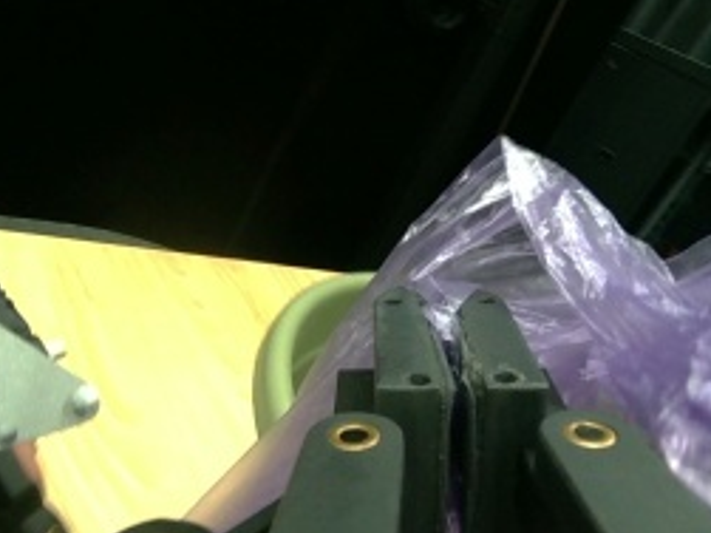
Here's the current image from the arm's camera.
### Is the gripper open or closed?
The gripper is nearly closed, with its fingers pinching the plastic.

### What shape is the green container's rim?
The visible part of its rim is curved and looks round.

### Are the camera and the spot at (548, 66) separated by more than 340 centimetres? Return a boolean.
False

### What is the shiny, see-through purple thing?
It is a thin plastic bag or sheet.

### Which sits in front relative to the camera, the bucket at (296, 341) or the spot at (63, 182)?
The bucket at (296, 341).

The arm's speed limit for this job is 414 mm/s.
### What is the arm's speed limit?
The arm's speed limit is 414 mm/s.

